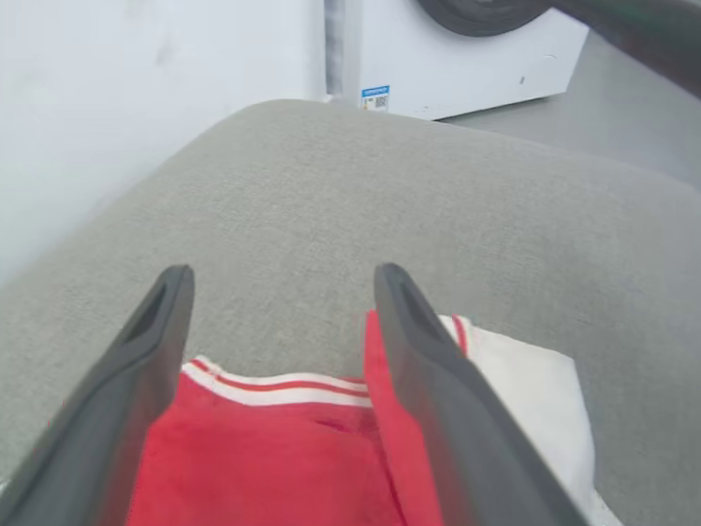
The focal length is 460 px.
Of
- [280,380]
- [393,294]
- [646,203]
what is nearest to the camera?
[393,294]

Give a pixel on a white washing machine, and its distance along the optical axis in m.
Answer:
[452, 28], 1.063 m

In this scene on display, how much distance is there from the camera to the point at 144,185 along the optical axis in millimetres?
416

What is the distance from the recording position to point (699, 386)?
0.921 ft

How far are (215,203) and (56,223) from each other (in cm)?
29.1

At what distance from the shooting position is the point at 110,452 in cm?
6.3

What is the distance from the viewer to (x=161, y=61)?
61.0 cm

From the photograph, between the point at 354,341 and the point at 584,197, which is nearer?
the point at 354,341

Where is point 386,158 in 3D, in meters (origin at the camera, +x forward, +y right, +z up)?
(0.438, 0.033, 0.100)

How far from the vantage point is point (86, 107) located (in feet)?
1.715

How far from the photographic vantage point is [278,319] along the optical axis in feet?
0.944

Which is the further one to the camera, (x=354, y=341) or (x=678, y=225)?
(x=678, y=225)

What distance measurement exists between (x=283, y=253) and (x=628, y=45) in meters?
0.254

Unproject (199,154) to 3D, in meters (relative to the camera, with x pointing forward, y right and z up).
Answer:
(0.460, -0.158, 0.114)

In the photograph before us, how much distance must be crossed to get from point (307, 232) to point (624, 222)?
0.247 metres

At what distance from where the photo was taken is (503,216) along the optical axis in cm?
37.8

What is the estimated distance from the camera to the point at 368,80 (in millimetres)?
1058

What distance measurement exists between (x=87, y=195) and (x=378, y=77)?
0.742m
